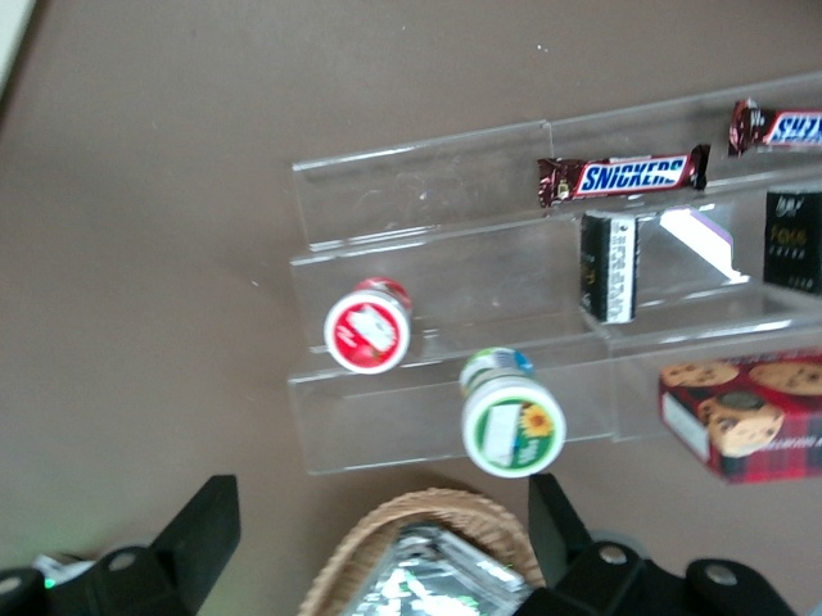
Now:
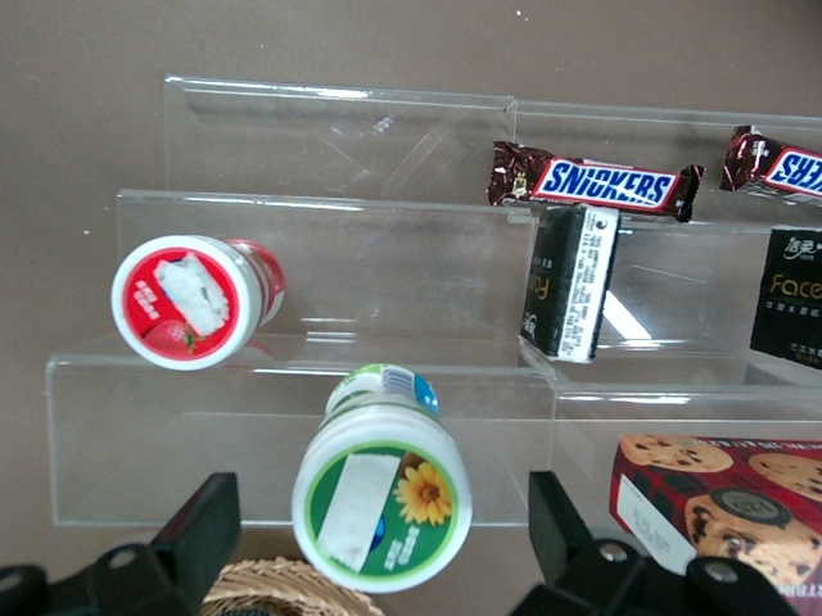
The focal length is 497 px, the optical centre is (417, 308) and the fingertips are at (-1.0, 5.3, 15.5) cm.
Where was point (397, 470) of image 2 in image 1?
[518, 411]
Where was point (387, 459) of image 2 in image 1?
[511, 406]
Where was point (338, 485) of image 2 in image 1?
[487, 424]
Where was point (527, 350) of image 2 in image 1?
[587, 317]
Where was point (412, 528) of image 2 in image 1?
[531, 440]
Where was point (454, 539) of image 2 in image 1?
[555, 444]
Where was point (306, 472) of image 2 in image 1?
[469, 421]
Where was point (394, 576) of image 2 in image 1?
[525, 467]
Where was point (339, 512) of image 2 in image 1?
[491, 437]
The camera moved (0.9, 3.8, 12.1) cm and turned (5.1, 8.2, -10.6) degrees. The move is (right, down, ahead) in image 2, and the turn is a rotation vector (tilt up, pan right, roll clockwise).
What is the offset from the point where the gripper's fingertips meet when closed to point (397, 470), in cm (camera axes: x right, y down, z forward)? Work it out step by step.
In image 1: (518, 411)
Lens distortion: small
Without the rotation = (518, 411) rotated by (-5.1, -8.2, 10.6) degrees = (423, 466)
Parallax in x = 423 − 397 = 26 px
Pixels from centre = 423 − 417 = 6 px
Depth = (focal length × move right − pixels from centre × move ahead) ÷ parallax = (497 × 0.9 − 6 × 12.1) ÷ 26 = (447.3 − 72.6) ÷ 26 = 374.7 ÷ 26 = 14.4 cm
Right of the camera = (x − centre x) × depth ÷ focal length = (397 − 417) × 14.4 ÷ 497 = -0.6 cm
Down from the camera = (y − centre y) × depth ÷ focal length = (470 − 308) × 14.4 ÷ 497 = 4.7 cm
From the fingertips = (right, down, depth) − fingertips = (-0.6, 4.7, 14.4) − (-1.0, 5.3, 15.5) = (0.4, -0.6, -1.1) cm
Between the fingers? yes
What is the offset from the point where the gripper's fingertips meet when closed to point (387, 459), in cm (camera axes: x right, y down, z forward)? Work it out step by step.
In image 1: (511, 406)
Lens distortion: small
Without the rotation = (511, 406) rotated by (-5.1, -8.2, 10.6) degrees = (417, 460)
Parallax in x = 417 − 387 = 30 px
Pixels from centre = 417 − 417 = 0 px
Depth = (focal length × move right − pixels from centre × move ahead) ÷ parallax = (497 × 0.9 − 0 × 12.1) ÷ 30 = (447.3 − 0) ÷ 30 = 447.3 ÷ 30 = 14.9 cm
Right of the camera = (x − centre x) × depth ÷ focal length = (387 − 417) × 14.9 ÷ 497 = -0.9 cm
Down from the camera = (y − centre y) × depth ÷ focal length = (459 − 308) × 14.9 ÷ 497 = 4.5 cm
From the fingertips = (right, down, depth) − fingertips = (-0.9, 4.5, 14.9) − (-1.0, 5.3, 15.5) = (0.1, -0.8, -0.6) cm
Between the fingers? yes
